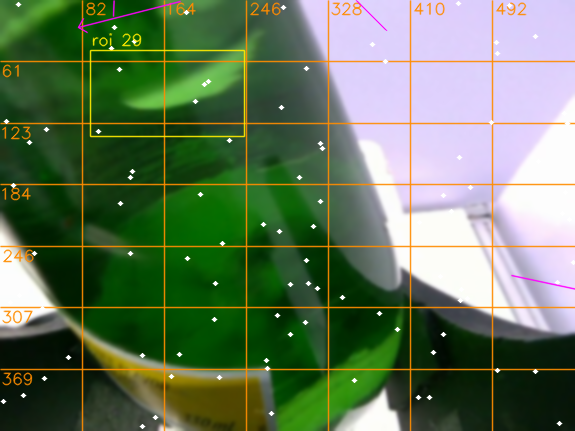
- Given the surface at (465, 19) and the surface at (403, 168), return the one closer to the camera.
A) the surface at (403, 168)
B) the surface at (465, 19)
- B)
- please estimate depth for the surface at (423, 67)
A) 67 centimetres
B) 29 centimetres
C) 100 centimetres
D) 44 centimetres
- D)
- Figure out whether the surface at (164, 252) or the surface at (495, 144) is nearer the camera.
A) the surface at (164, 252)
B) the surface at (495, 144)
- A)
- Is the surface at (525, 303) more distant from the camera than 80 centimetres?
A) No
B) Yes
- A)
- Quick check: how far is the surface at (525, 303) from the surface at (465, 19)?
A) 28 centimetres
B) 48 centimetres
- B)
